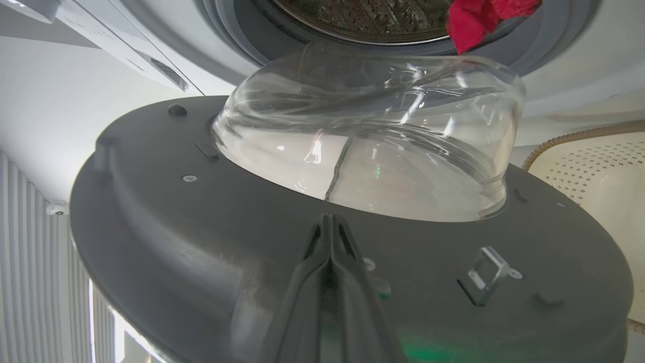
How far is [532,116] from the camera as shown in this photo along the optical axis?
13.66 inches

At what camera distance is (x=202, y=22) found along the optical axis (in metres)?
0.23

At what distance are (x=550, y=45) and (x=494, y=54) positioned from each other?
0.06 meters

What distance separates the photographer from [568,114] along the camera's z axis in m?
0.32

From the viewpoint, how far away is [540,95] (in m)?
0.30

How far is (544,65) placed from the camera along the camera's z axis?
0.823 ft

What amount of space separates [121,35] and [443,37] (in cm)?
38.9

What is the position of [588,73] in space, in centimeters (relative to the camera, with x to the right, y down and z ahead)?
(27.8, -13.6, 23.9)

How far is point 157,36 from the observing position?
0.24 metres

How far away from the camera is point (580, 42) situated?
0.21m

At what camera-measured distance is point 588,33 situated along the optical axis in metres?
0.20

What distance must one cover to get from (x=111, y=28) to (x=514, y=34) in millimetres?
428

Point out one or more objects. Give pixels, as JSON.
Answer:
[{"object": "metal latch", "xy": [486, 275]}, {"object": "glass bowl", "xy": [368, 136]}, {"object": "red clothes", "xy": [478, 17]}]

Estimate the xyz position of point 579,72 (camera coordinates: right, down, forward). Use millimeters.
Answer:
(272, -140, 243)
